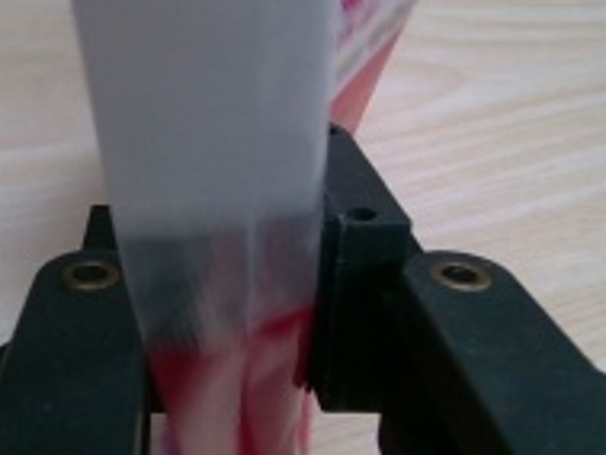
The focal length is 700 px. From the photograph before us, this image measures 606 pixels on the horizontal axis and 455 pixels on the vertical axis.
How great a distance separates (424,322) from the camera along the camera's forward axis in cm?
7.2

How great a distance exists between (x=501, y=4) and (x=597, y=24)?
40 mm

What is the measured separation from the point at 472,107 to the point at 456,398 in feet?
0.560

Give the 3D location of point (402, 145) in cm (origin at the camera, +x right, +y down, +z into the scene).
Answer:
(2.7, -2.3, 20.3)

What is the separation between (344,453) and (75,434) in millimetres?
106

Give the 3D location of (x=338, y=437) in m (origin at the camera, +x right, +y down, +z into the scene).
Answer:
(0.007, 0.044, 0.152)

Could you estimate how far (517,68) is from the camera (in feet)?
0.790

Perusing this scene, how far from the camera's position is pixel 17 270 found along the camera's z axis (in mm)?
144

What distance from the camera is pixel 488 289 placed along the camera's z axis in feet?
0.253

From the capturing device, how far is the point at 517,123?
22.5cm

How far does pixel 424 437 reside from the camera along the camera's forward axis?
7.4 centimetres

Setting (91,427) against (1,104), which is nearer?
(91,427)

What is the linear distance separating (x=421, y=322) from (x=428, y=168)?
0.439 feet

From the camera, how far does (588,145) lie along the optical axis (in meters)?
0.231

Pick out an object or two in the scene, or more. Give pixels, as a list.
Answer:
- bag [216,30]

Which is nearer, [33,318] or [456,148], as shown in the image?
[33,318]

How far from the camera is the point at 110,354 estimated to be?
6.2cm

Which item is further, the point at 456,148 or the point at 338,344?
the point at 456,148
